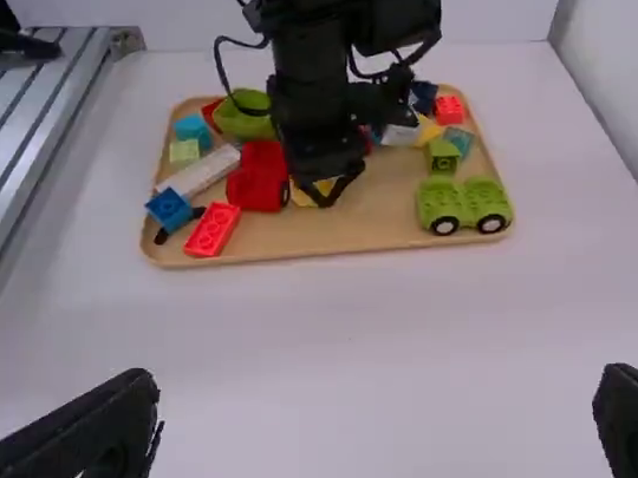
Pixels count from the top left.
In the frame, is the blue block at (168,208) to the right or to the left of the green car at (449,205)?
left
Seen from the wrist camera, is moving the blue block at (168,208) toward the wooden tray at (372,217) a move to the right or to the left?
right
If the robot's other arm moved the red block at (213,231) into line with this gripper, toward which side of the image would it move it?
right
Suppose the gripper extends 20 centimeters forward. Do the fingertips end up short of the point level with the green car?
Yep
